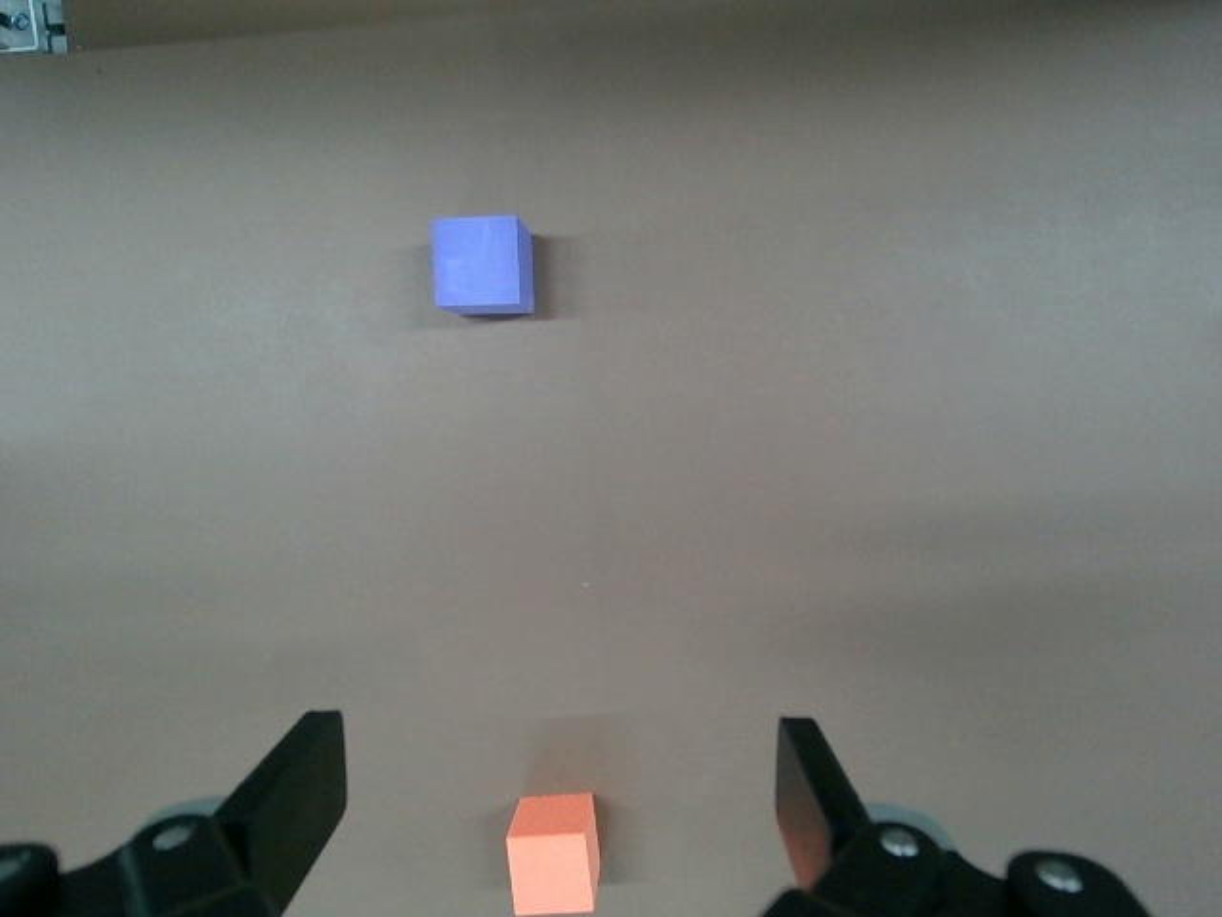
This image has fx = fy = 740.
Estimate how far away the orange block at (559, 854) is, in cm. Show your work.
Actual size ≈ 6.8 cm
Edges: (509, 857), (599, 852)
Apparent size = √((599 − 509)² + (857 − 852)²) = 90 px
Depth = focal length × actual size / apparent size = 740 × 6.8 / 90 = 55.9 cm
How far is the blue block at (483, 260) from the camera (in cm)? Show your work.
Actual size ≈ 6.5 cm
Edges: (483, 216), (483, 314)
Apparent size = 314 − 216 = 98 px
Depth = focal length × actual size / apparent size = 740 × 6.5 / 98 = 49.1 cm
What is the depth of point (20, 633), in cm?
61.3
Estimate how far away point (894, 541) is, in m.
0.571
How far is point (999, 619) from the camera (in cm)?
57.3
